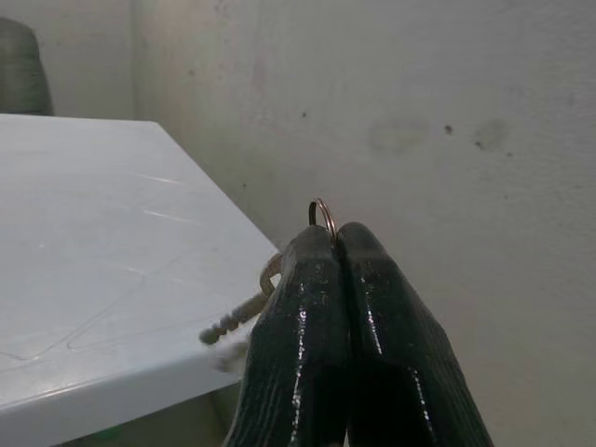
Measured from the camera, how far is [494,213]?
0.315m

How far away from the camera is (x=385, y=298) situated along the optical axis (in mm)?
65

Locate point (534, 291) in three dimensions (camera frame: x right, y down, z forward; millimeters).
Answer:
(183, 58, 293)

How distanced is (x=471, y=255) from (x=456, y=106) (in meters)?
0.133

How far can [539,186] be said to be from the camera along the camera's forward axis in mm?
284

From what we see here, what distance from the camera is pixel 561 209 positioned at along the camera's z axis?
0.273 m

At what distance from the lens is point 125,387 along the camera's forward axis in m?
0.223

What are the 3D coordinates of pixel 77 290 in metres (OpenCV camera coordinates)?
(-0.165, 0.055, 0.287)

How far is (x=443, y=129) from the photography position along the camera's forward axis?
1.160 ft

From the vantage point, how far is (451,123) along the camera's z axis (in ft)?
1.136

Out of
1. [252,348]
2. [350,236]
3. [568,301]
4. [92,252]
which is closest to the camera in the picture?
[252,348]

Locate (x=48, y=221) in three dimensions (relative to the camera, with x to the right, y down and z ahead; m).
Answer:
(-0.250, 0.004, 0.384)

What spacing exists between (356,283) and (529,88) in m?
0.291

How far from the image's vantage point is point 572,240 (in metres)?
0.268

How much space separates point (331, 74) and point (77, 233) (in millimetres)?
353

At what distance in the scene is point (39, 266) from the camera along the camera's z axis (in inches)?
12.15

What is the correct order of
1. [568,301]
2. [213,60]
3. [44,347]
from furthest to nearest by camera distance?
[213,60] > [568,301] > [44,347]

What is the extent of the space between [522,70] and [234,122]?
0.612m

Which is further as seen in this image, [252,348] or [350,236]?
[350,236]

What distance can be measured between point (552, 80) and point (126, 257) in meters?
0.365

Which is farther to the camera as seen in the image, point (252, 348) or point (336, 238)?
point (336, 238)

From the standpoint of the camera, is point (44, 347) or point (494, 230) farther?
point (494, 230)

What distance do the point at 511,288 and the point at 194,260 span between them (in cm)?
27.2
